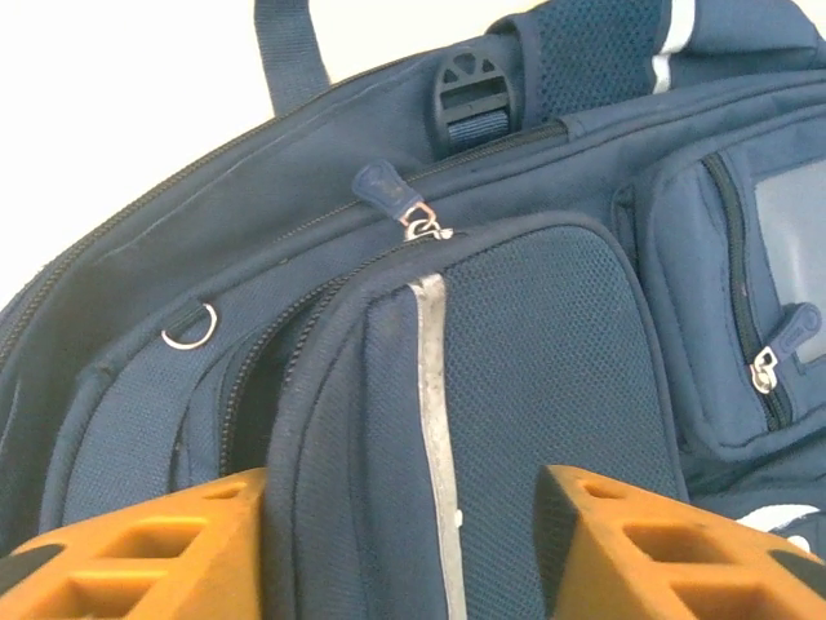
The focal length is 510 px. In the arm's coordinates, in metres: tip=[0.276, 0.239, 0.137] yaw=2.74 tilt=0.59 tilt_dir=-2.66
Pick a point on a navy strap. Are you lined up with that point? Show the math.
Navy strap: pixel (293, 65)
Going straight down, the gripper lands at: (342, 423)
Offset right in the picture ≈ -0.002 m
Offset up in the picture ≈ 0.126 m
Picture right, in the arm's axes = (cos(yaw), sin(yaw)) = (cos(2.74), sin(2.74)) = (-0.920, 0.391)
Picture up, in the arm's axes = (-sin(yaw), cos(yaw)) = (-0.391, -0.920)
Move = offset right × picture right + offset up × picture up = -0.002 × (-0.920, 0.391) + 0.126 × (-0.391, -0.920) = (-0.047, -0.117) m
Target = tip + move = (0.276, 0.239) + (-0.047, -0.117) = (0.229, 0.122) m
Distance to move = √((-0.047)² + (-0.117)²) = 0.126 m
Lined up (within 0.02 m)? 0.126 ≥ 0.02, so no
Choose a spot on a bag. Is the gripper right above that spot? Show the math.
Bag: pixel (586, 167)
Going straight down, the gripper lands at: (342, 423)
Offset right in the picture ≈ 0.083 m
Offset up in the picture ≈ 0.079 m
Picture right, in the arm's axes = (cos(yaw), sin(yaw)) = (cos(2.74), sin(2.74)) = (-0.920, 0.391)
Picture up, in the arm's axes = (-sin(yaw), cos(yaw)) = (-0.391, -0.920)
Move = offset right × picture right + offset up × picture up = 0.083 × (-0.920, 0.391) + 0.079 × (-0.391, -0.920) = (-0.107, -0.040) m
Target = tip + move = (0.276, 0.239) + (-0.107, -0.040) = (0.169, 0.199) m
Distance to move = √((-0.107)² + (-0.040)²) = 0.114 m
Lined up (within 0.02 m)? 0.114 ≥ 0.02, so no
